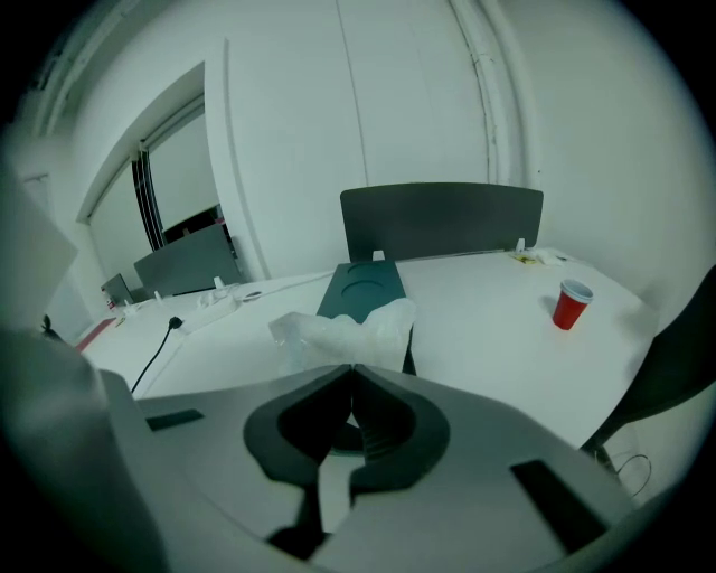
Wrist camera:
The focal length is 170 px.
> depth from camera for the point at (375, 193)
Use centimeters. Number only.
46.2
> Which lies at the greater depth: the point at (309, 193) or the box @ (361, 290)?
point at (309, 193)
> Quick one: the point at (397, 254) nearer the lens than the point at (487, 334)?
No
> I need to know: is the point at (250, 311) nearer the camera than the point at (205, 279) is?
Yes
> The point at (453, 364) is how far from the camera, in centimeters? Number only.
23.1
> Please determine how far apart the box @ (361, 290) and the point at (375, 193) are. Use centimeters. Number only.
31.4
